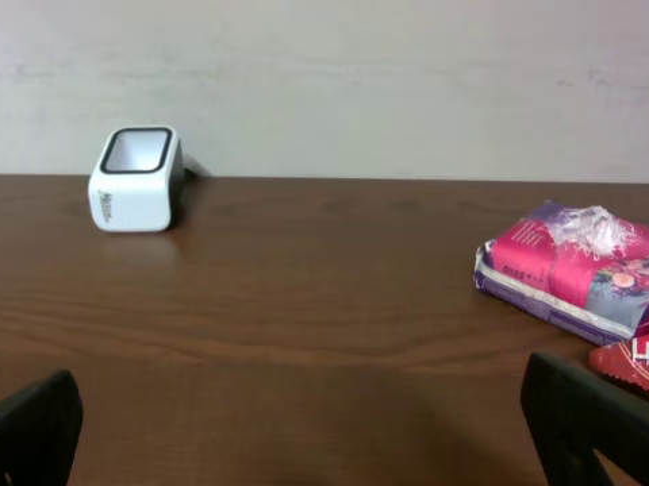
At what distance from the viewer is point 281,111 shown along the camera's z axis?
0.573 metres

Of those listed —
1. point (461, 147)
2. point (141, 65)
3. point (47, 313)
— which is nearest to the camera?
point (47, 313)

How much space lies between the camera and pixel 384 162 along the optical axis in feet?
1.995

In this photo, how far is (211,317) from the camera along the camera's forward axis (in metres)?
0.362

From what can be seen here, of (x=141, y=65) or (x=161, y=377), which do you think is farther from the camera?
(x=141, y=65)

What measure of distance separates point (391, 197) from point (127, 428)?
404mm

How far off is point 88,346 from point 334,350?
19.1 cm

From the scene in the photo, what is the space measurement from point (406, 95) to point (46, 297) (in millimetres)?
464

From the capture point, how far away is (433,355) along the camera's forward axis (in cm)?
33.3

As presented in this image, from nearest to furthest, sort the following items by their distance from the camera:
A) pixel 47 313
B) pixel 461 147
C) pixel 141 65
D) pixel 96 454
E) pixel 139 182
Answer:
pixel 96 454, pixel 47 313, pixel 139 182, pixel 141 65, pixel 461 147

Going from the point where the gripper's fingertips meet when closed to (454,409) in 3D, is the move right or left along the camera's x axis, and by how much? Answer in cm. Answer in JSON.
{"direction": "right", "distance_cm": 9.2}

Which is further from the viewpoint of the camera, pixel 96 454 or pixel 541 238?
pixel 541 238

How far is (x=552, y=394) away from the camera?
0.282 feet

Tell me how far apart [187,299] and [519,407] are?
331mm

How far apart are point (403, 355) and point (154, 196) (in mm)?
301

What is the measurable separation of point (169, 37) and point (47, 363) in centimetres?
40.8

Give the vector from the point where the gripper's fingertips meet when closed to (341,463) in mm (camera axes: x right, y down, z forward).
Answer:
(17, 94, 162)

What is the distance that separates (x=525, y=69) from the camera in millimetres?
547

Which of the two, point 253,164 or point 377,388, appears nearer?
point 377,388

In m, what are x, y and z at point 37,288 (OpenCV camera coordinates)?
(-0.267, 0.042, 0.387)

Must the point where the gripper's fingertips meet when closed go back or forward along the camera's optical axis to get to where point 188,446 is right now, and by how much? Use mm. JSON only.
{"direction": "forward", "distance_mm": 166}

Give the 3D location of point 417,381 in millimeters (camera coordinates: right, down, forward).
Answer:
(64, 97, 312)

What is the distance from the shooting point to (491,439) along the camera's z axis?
0.901ft

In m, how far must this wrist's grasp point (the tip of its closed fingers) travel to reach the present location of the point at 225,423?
0.206

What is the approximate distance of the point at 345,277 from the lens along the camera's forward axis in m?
0.415

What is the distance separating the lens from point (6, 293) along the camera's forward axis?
0.379 m

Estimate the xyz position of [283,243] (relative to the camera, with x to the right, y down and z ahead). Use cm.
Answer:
(-4.4, 0.1, 46.5)
